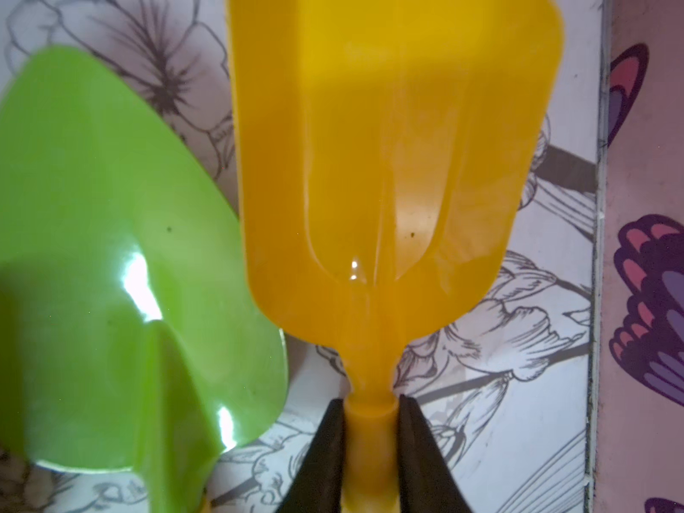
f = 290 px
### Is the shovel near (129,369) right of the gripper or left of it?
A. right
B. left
B

